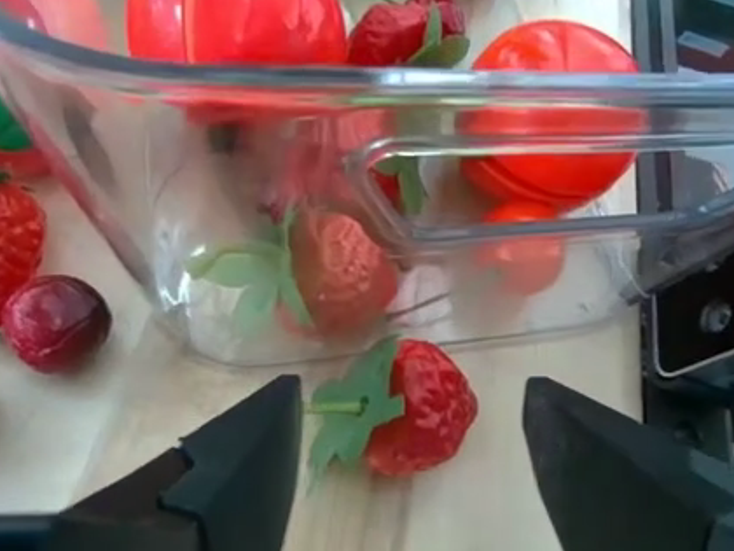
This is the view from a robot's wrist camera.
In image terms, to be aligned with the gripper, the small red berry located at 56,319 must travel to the right.
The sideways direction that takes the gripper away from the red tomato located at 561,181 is left.
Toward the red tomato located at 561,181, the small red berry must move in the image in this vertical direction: up.
